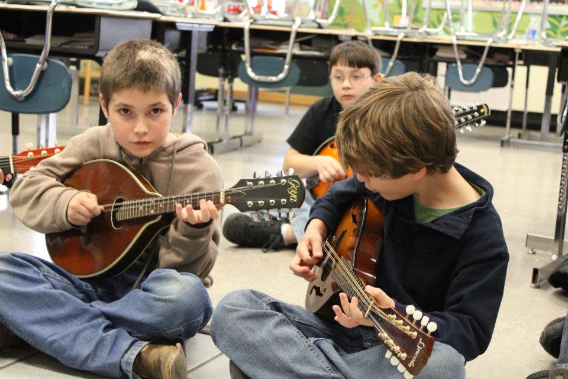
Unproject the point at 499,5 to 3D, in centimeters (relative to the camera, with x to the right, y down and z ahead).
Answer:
(252, -216, 838)

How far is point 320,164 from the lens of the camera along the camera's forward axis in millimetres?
2656

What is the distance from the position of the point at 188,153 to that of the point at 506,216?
234 centimetres

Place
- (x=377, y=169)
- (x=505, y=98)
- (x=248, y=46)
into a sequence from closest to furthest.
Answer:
1. (x=377, y=169)
2. (x=248, y=46)
3. (x=505, y=98)

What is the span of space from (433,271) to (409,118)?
34cm

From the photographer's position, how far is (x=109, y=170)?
6.29ft

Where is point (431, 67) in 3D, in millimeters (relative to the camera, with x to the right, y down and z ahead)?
(1301, -1077, 6305)

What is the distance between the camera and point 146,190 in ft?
6.05

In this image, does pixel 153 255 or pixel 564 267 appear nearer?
pixel 153 255

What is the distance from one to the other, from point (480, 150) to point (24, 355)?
505cm

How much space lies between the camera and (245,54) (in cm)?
541

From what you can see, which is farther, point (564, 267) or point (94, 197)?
point (564, 267)

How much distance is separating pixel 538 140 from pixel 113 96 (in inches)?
236

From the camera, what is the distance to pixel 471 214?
4.83 ft

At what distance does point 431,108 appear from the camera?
4.68ft

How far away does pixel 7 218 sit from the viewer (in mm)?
3152

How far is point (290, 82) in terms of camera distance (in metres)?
5.30

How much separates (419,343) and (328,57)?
446 cm

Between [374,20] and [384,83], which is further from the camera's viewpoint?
[374,20]

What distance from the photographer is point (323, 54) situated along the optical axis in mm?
5492

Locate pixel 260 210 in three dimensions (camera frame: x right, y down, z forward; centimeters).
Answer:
(-5, 5, 166)

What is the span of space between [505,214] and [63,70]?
2393mm

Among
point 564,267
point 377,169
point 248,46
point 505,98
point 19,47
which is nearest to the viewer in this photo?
point 377,169
